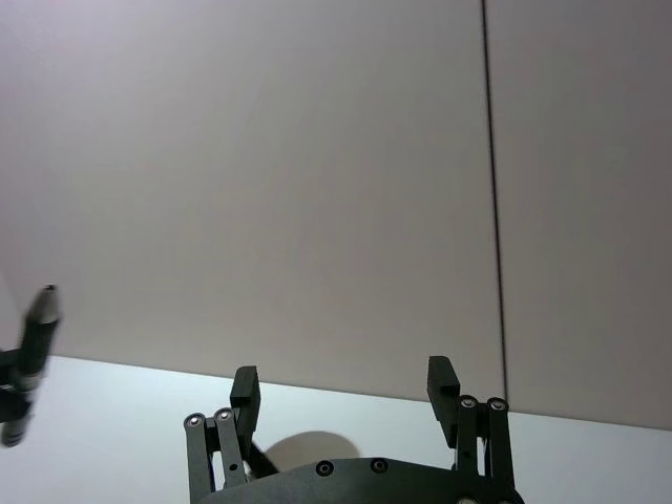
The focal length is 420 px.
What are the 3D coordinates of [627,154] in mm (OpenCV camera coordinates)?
(268, -89, 374)

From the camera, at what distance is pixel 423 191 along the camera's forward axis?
1.517ft

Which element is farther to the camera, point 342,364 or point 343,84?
point 342,364

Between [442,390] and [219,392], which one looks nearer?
[442,390]

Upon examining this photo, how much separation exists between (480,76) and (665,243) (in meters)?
0.235

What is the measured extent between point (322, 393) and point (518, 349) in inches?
10.81

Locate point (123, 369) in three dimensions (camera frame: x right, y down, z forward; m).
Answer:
(-0.381, 0.211, 0.743)

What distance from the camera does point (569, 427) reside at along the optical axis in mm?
457

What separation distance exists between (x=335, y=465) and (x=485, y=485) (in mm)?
38

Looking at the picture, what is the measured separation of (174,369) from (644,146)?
736 mm

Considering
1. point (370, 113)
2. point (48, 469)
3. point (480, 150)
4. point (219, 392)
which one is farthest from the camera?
point (219, 392)

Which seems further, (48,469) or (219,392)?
(219,392)

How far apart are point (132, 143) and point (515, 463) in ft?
2.094

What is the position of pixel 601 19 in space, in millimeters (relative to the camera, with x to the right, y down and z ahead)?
(229, -200, 351)

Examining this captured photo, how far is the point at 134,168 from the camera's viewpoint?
0.617m

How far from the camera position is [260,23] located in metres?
0.476

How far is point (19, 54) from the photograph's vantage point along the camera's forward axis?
625 millimetres

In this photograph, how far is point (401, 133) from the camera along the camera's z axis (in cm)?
45.3

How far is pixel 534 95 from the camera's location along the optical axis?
0.389 metres

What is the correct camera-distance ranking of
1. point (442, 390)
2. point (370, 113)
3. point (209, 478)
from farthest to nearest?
1. point (370, 113)
2. point (442, 390)
3. point (209, 478)

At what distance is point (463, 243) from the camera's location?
1.515ft

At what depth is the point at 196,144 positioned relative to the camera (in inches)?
22.17

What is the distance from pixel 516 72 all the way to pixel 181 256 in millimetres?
512
